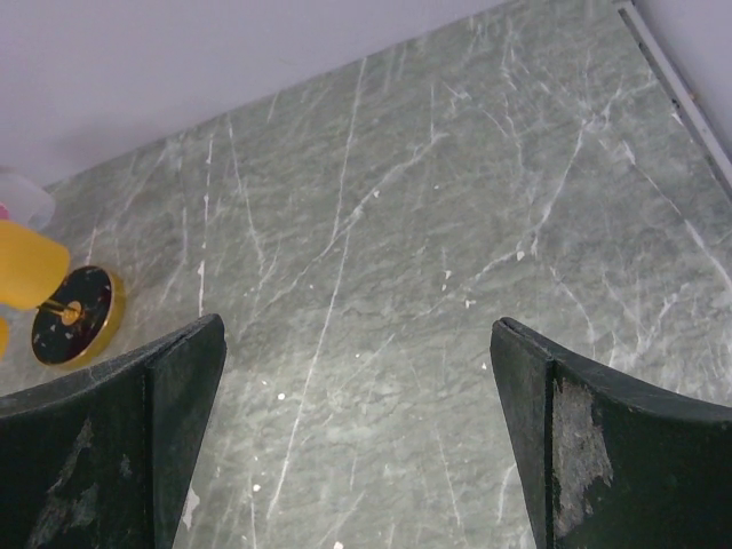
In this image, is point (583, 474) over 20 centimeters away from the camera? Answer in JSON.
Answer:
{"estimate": false}
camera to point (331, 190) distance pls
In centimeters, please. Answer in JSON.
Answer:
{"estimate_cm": 59.1}
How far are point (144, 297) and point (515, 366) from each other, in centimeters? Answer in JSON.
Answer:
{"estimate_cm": 62.0}
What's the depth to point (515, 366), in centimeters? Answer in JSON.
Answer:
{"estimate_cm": 12.7}
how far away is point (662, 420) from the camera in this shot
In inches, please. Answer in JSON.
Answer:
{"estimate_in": 2.6}
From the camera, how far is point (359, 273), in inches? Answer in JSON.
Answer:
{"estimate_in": 20.6}
